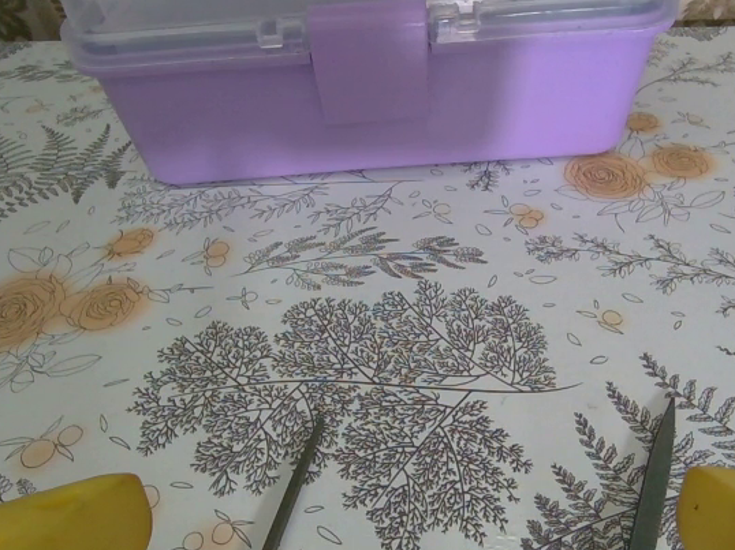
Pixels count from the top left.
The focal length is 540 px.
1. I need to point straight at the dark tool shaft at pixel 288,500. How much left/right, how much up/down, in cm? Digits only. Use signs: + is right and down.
-3.8, 5.8
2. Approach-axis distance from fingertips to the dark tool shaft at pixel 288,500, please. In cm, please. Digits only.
5.5
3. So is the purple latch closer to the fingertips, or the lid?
purple latch
